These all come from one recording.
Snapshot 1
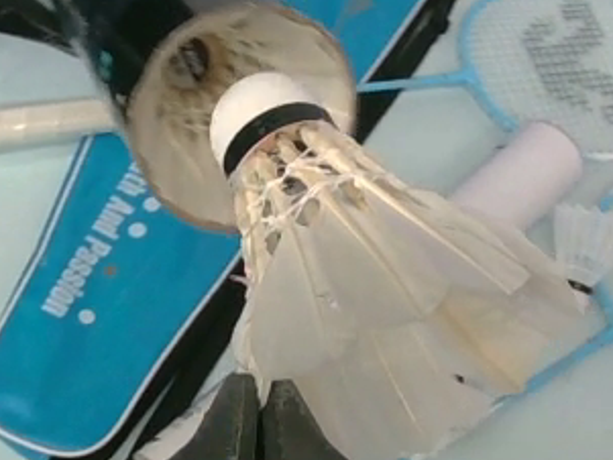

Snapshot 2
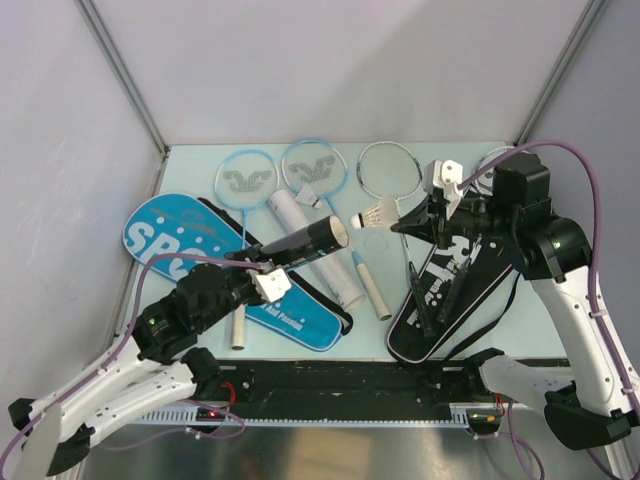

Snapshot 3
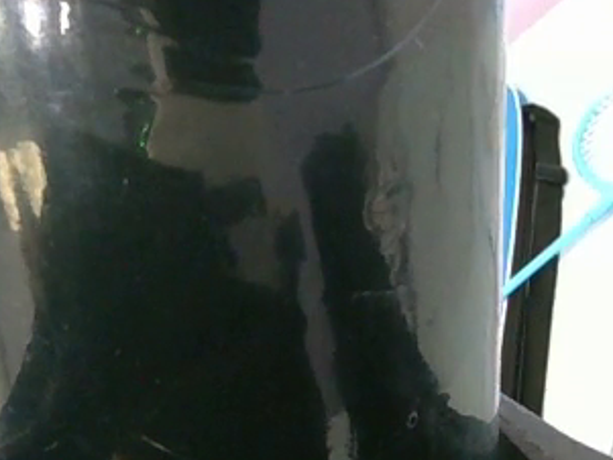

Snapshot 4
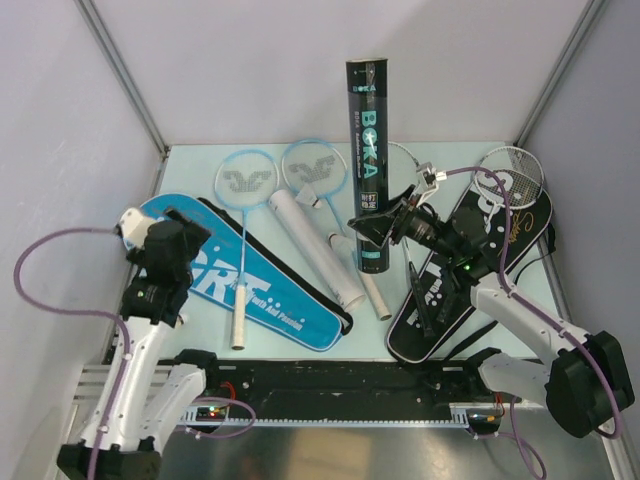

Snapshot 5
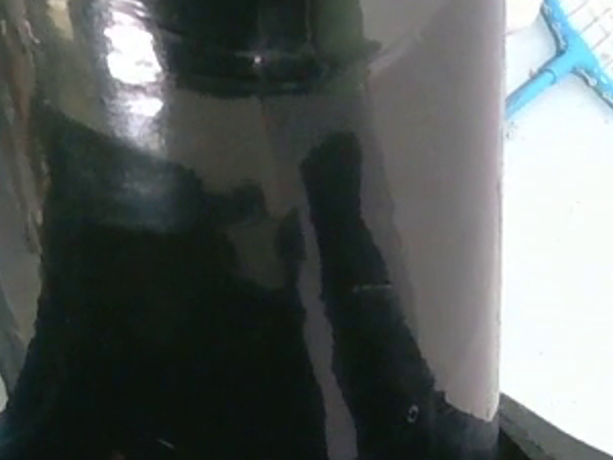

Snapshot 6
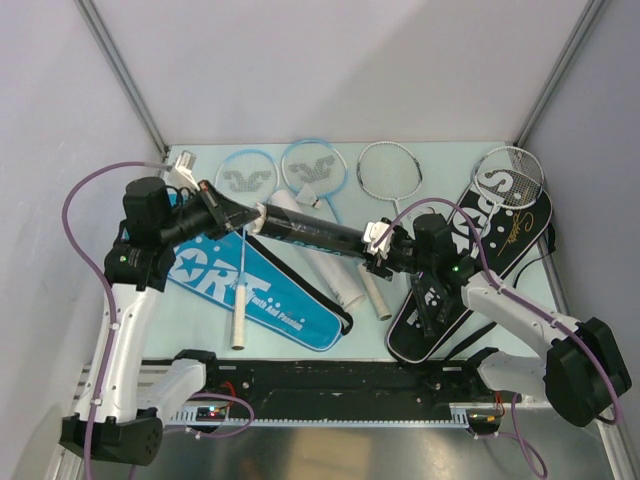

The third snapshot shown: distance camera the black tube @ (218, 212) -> 6.8 centimeters
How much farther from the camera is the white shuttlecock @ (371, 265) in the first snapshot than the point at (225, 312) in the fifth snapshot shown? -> 8.2 centimeters
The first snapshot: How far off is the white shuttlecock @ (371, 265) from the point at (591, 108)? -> 62.1 centimeters
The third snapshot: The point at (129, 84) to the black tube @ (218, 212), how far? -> 1.3 centimeters
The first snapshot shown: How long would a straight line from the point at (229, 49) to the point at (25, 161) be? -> 41.0 centimeters
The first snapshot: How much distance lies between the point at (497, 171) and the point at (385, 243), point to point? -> 46.8 centimeters
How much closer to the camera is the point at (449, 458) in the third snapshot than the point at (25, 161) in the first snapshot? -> 50.4 centimeters
